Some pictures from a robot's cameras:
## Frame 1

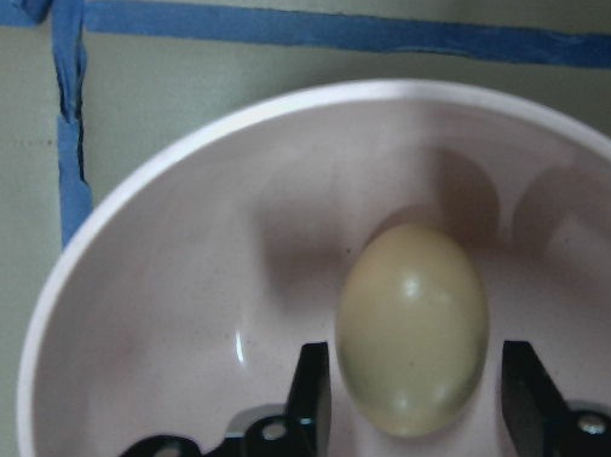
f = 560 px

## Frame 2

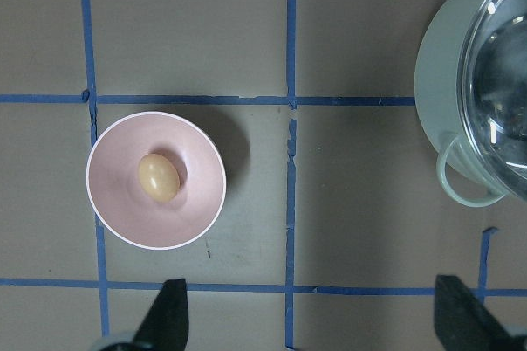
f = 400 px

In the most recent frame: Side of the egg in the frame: left.
